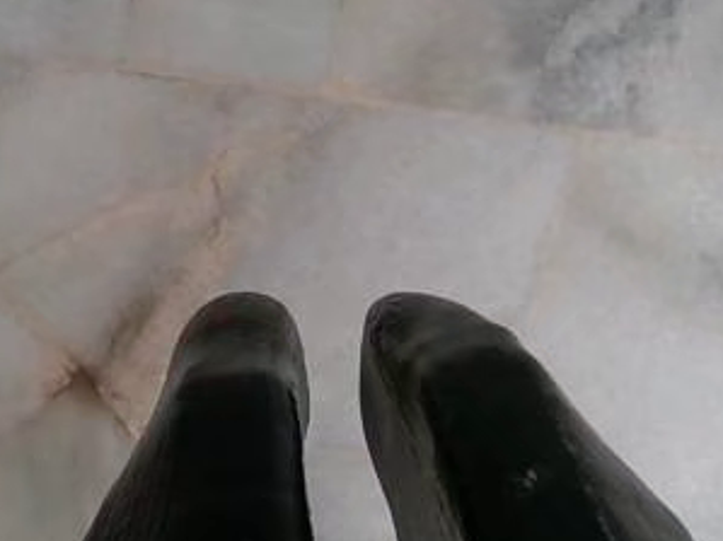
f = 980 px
Operator: I'm checking: pixel (673, 317) further than 100 centimeters from the camera?
A. Yes B. No
Robot: B.
Operator: Depth to the tiled floor seen at (612, 47), please.
A. 67.8 centimeters B. 40.7 centimeters C. 112.9 centimeters
Robot: A.
Operator: please estimate depth for pixel (583, 76)
A. 67.6 centimeters B. 40.3 centimeters
Robot: A.
Operator: Could you work out the distance between pixel (702, 109) and the tiled floor seen at (612, 47)?
A. 13.0 centimeters B. 3.9 centimeters C. 7.1 centimeters
Robot: C.
Operator: How far away from the viewer does pixel (441, 194) sit?
A. 67.0 centimeters B. 104.4 centimeters C. 253.4 centimeters D. 162.6 centimeters
Robot: A.
Operator: How far is pixel (550, 233) from pixel (583, 76)?
A. 20.7 centimeters B. 10.9 centimeters
Robot: B.
Operator: At what distance from the camera does pixel (322, 288) appear?
A. 66.5 centimeters B. 8.8 centimeters C. 17.3 centimeters D. 33.9 centimeters
Robot: A.
Operator: Range to pixel (550, 233)?
A. 344.1 centimeters B. 199.2 centimeters C. 115.3 centimeters D. 66.7 centimeters
Robot: D.
